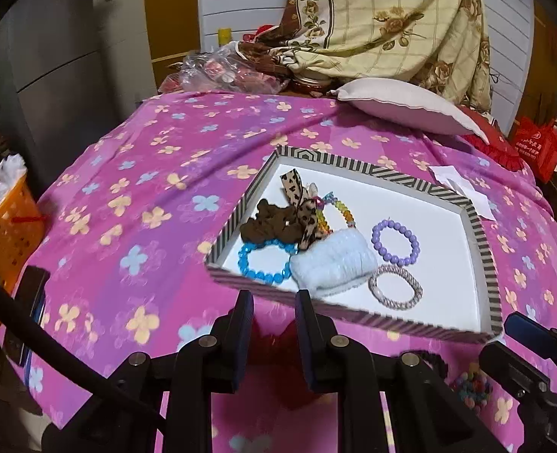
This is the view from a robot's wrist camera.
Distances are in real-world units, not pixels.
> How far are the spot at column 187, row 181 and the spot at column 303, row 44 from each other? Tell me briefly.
32.1 inches
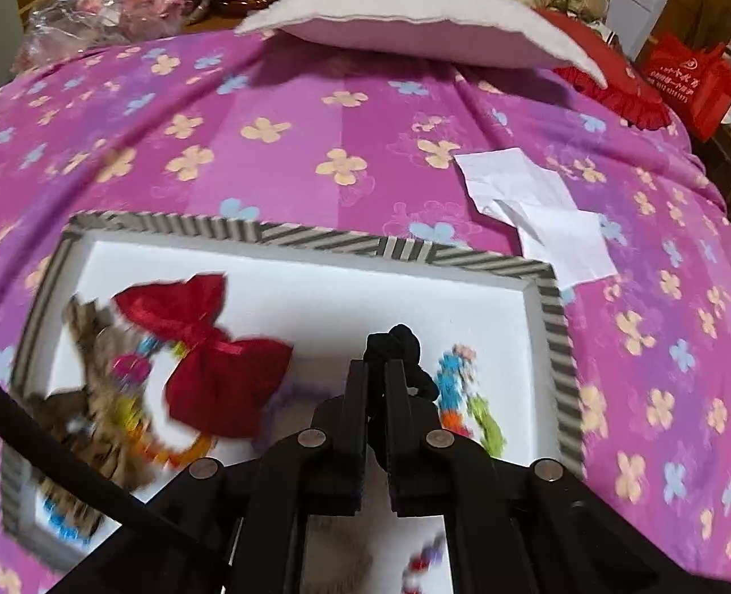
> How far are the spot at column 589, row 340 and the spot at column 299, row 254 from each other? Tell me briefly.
8.1 inches
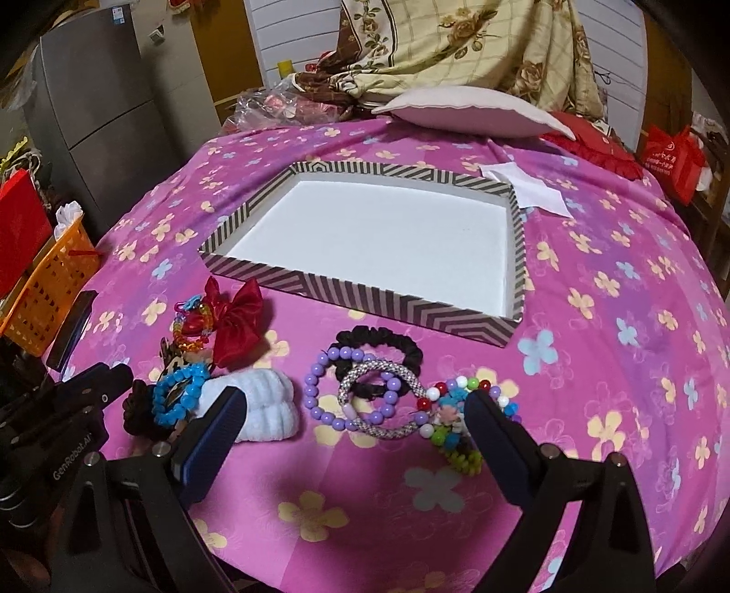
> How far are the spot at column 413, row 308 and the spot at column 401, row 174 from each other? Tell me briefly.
9.2 inches
